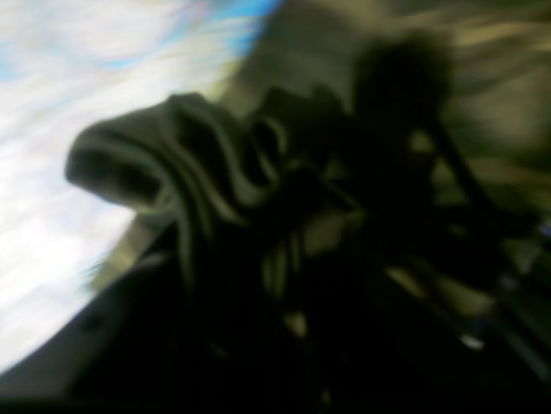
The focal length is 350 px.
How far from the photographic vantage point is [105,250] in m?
0.26

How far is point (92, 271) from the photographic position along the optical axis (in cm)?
26.2

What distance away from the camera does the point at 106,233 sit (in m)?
0.26

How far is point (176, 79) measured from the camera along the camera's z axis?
8.90 inches

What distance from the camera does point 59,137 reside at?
0.24 meters

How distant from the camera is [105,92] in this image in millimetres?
235

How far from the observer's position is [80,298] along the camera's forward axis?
0.26 meters

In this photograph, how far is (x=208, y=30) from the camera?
217 millimetres

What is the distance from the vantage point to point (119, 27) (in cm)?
22.4
